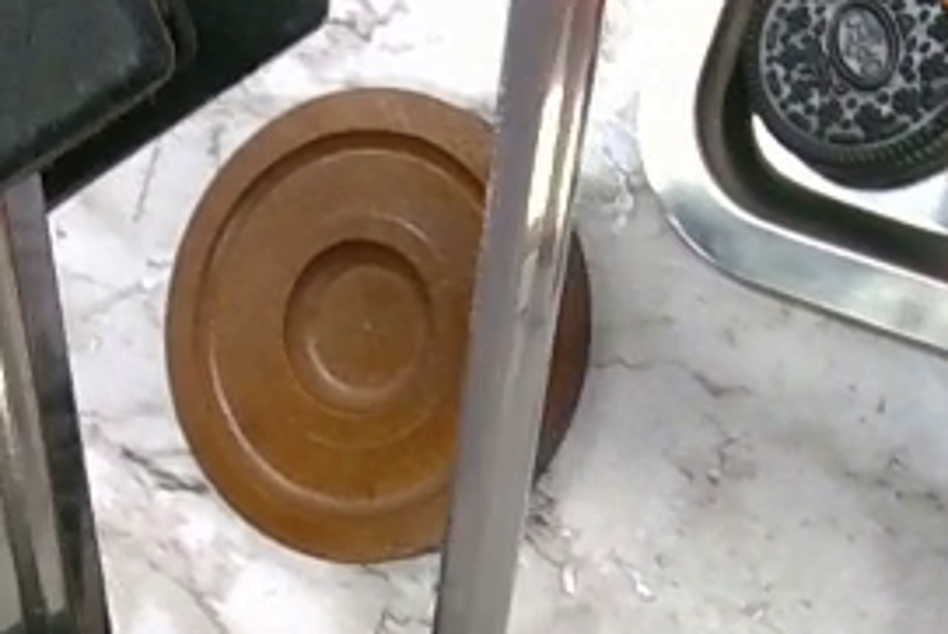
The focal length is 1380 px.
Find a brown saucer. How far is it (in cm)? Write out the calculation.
Location: (327, 267)
Edge pixels: (291, 544), (346, 92)
Size in the image = sqrt((346 - 291)**2 + (544 - 92)**2) = 455 px
Real size ~ 10.6 cm
Depth = focal length * real size / size in the image = 1380 * 10.6 / 455 = 32.1 cm
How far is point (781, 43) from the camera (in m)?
0.26
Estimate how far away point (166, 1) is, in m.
0.07
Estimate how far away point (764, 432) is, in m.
0.28
